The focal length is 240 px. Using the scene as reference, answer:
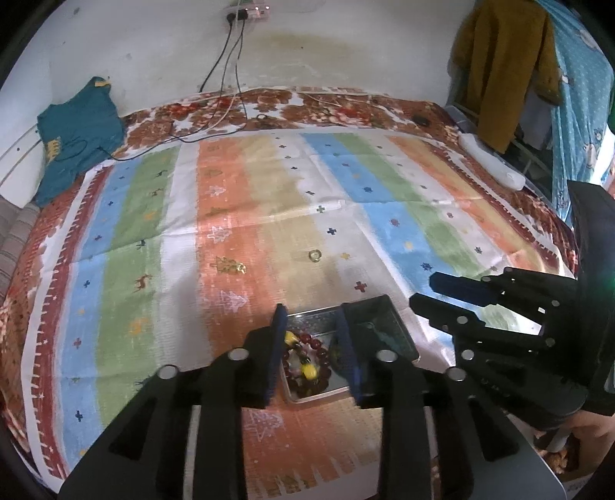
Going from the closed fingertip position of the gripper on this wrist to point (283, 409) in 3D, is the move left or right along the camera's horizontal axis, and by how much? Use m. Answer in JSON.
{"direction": "left", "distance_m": 0.032}

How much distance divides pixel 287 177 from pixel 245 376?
0.492m

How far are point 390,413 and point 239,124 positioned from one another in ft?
2.768

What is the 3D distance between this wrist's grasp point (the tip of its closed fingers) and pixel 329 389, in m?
0.167

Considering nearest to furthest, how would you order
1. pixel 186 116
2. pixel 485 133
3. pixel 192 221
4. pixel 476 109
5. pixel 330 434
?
pixel 330 434 → pixel 192 221 → pixel 186 116 → pixel 485 133 → pixel 476 109

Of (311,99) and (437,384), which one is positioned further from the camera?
(311,99)

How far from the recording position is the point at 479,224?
516mm

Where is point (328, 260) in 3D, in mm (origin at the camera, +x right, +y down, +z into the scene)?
(27, 12, 375)

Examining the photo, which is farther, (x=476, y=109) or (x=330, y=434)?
(x=476, y=109)

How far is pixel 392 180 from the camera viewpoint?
571 millimetres

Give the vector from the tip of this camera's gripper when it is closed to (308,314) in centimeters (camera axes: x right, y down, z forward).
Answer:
(-0.3, 3.0, 11.7)

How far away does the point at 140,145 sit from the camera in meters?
0.577

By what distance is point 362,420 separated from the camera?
213mm

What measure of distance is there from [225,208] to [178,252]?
130 mm

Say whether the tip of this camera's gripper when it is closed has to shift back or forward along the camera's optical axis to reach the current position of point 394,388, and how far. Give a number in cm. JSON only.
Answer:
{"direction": "back", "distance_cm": 7.1}

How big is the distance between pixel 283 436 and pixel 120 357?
0.756ft

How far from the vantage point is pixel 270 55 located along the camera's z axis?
723 millimetres

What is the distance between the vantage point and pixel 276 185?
1.601 feet

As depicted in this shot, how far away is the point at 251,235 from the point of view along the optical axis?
39.1cm

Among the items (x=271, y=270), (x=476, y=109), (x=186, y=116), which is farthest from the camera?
(x=476, y=109)

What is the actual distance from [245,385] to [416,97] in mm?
1452

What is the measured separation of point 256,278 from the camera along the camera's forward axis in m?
0.337

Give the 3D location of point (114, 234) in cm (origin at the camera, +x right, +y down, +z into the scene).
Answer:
(-38.6, -3.8, 34.3)

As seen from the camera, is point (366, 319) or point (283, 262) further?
point (283, 262)

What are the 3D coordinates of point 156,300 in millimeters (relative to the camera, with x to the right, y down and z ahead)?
(-222, 67, 280)

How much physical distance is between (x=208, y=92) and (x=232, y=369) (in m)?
1.087

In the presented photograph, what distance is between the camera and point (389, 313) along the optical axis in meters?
0.263
